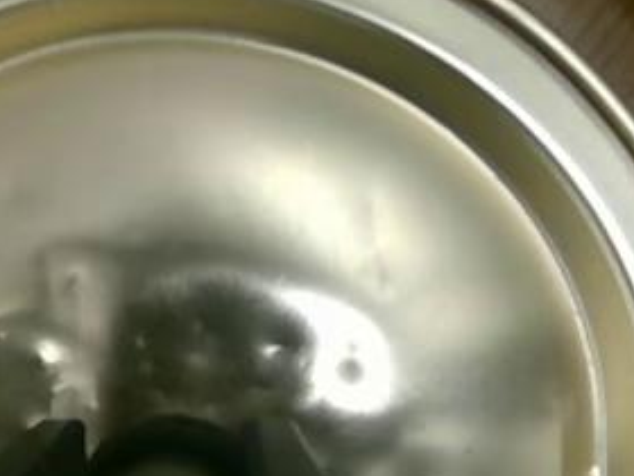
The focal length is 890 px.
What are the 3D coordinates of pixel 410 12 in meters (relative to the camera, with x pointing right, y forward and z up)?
(0.013, 0.127, 0.032)

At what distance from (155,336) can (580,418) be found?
68mm

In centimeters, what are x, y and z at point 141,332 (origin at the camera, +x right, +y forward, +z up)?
(-2.7, 13.6, -1.5)

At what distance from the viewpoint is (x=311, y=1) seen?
0.414ft

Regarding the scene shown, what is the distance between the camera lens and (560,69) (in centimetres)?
13.0

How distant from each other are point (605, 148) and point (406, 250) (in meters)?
0.033

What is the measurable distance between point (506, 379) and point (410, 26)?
5.6 centimetres

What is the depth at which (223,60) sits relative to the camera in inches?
5.22

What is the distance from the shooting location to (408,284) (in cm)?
13.8

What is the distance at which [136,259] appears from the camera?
0.135 metres

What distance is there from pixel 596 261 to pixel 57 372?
0.084m

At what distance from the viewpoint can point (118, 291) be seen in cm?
13.5

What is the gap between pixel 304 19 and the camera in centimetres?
12.9

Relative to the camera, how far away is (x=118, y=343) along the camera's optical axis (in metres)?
0.136

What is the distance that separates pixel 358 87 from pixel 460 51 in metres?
0.016

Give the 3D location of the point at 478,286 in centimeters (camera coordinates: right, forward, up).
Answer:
(2.5, 13.8, -0.8)

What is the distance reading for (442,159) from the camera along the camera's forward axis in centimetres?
13.6

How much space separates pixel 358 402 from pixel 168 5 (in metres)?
0.067
